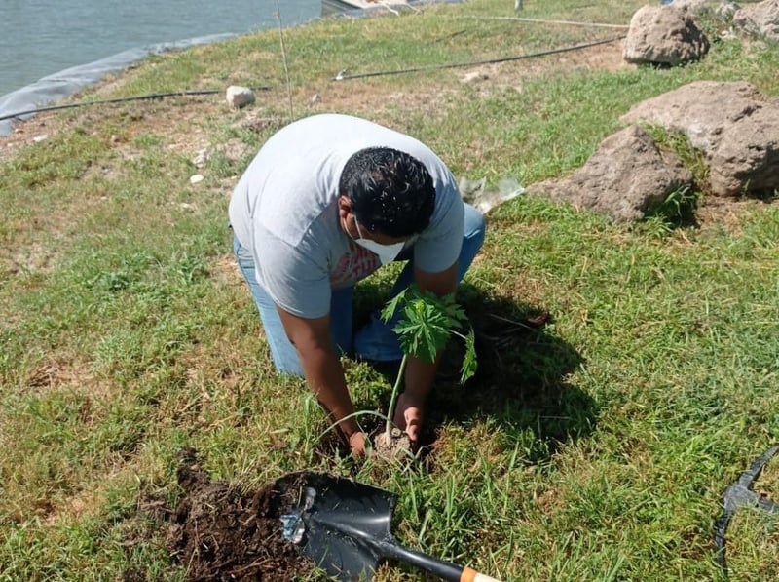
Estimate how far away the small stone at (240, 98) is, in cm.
646.9
